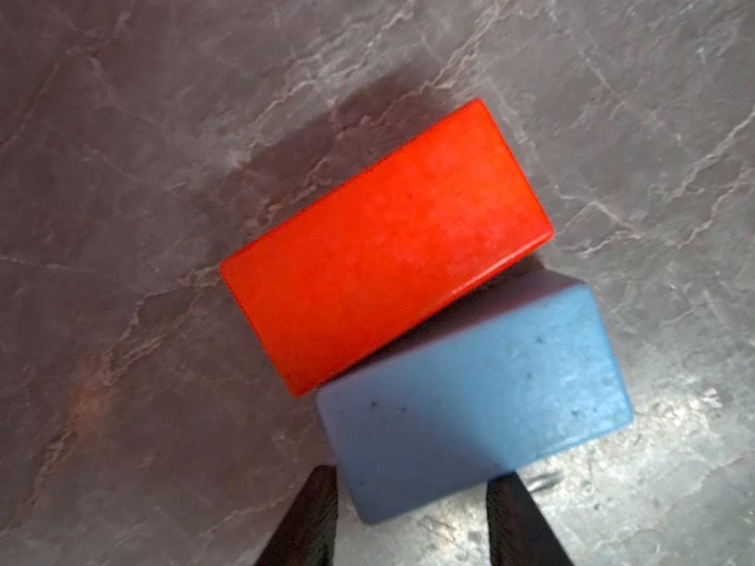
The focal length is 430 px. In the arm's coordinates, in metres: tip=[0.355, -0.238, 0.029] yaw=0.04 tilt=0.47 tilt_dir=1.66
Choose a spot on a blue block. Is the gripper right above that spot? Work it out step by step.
Blue block: pixel (471, 393)
Spot straight below the gripper: (412, 484)
Offset right in the picture ≈ 0.012 m
Offset up in the picture ≈ 0.024 m
Picture right, in the arm's axes = (cos(yaw), sin(yaw)) = (cos(0.04), sin(0.04)) = (0.999, 0.040)
Picture up, in the arm's axes = (-sin(yaw), cos(yaw)) = (-0.040, 0.999)
Move = offset right × picture right + offset up × picture up = 0.012 × (0.999, 0.040) + 0.024 × (-0.040, 0.999) = (0.011, 0.024) m
New position = tip + move = (0.355, -0.238) + (0.011, 0.024) = (0.366, -0.214) m
Distance to move = √(0.011² + 0.024²) = 0.026 m
Lined up (within 0.02 m)? 0.026 ≥ 0.02, so no
